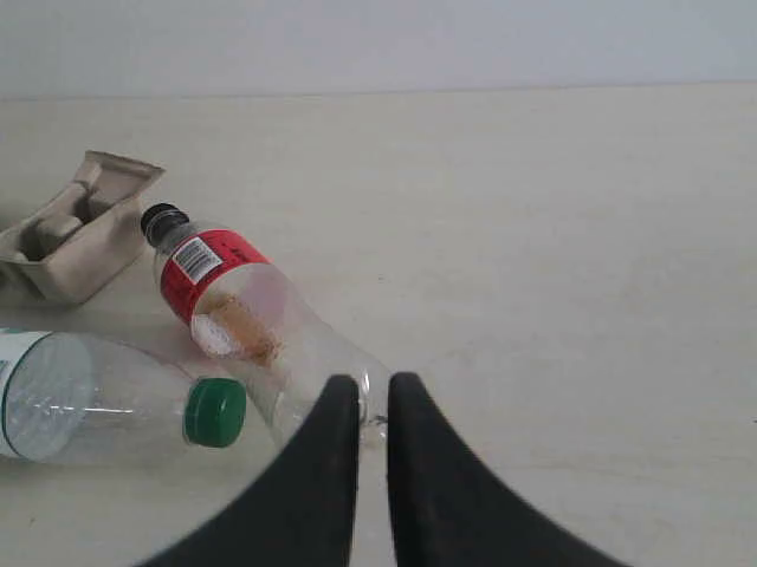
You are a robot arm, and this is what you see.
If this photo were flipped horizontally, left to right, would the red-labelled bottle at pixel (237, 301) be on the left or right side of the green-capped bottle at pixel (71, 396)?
Left
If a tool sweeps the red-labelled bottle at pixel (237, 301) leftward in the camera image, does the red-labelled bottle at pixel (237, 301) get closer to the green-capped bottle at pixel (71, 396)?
Yes
